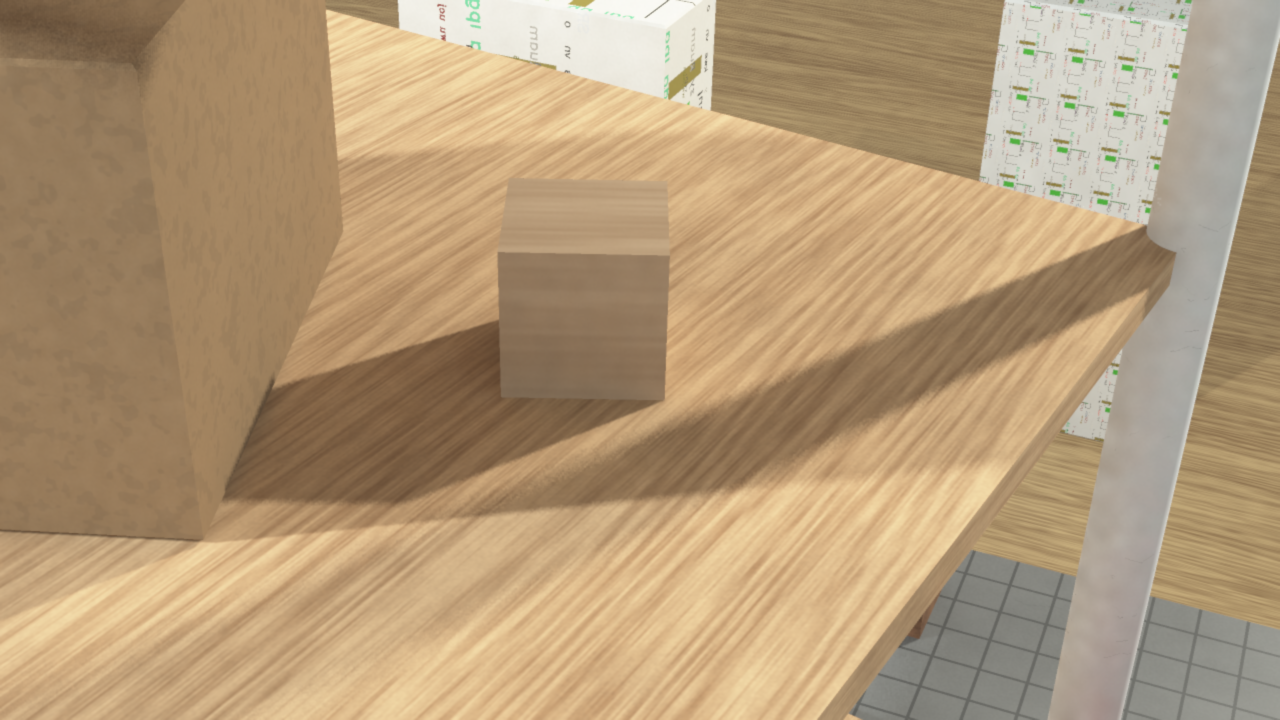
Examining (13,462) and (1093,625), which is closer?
(13,462)

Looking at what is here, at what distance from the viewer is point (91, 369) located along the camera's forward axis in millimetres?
248

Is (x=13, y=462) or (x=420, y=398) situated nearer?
(x=13, y=462)

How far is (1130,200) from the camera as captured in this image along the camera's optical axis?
2.054m

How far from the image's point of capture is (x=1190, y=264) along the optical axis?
1.173 feet

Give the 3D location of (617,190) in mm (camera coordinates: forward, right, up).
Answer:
(309, -4, 31)

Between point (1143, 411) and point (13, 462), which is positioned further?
point (1143, 411)

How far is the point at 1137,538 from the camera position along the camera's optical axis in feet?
1.299

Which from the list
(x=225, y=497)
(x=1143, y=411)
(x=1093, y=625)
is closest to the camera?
(x=225, y=497)

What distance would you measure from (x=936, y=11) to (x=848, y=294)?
3460mm

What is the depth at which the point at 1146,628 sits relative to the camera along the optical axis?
1.743 feet

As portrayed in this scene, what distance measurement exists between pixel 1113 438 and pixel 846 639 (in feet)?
0.532

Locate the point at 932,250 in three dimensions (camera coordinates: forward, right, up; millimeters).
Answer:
(356, 62, 23)

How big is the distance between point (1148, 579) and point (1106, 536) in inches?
0.68

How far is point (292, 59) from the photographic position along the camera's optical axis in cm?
30.5

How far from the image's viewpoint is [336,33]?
45.7cm

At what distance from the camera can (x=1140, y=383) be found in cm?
37.6

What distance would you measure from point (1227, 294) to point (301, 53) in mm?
2481

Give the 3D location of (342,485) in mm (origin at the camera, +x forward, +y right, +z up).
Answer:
(279, -50, -21)

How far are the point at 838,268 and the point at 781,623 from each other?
115mm

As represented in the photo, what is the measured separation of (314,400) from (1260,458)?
2.106 meters

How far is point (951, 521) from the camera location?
27.4cm

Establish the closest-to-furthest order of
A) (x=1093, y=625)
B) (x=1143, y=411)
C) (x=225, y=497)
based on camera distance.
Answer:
1. (x=225, y=497)
2. (x=1143, y=411)
3. (x=1093, y=625)
